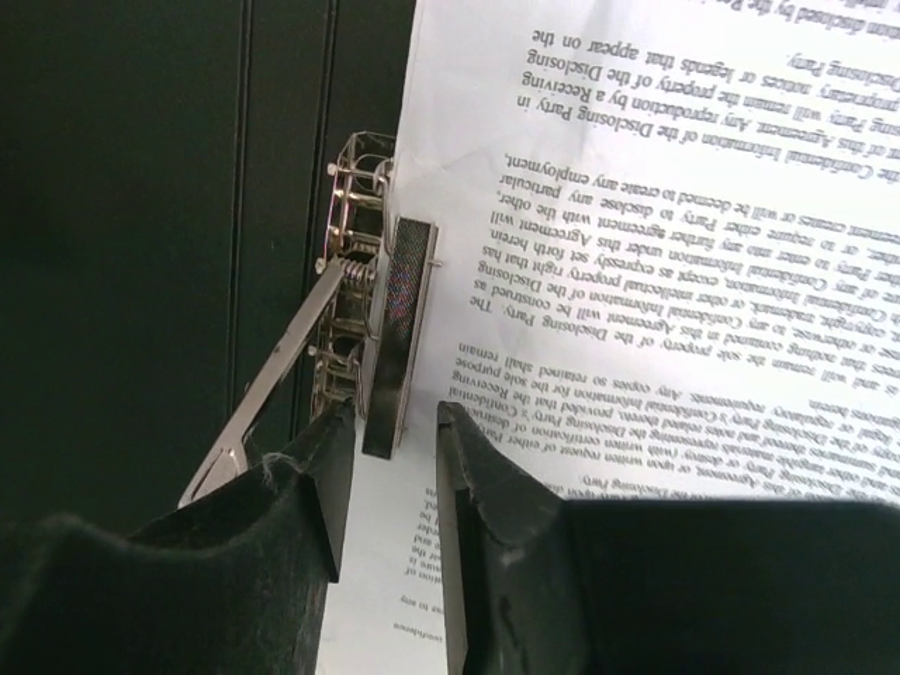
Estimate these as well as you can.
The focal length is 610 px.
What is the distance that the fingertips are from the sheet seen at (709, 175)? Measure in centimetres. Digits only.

9.1

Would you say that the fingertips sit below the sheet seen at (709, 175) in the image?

yes

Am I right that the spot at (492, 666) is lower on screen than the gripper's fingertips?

yes

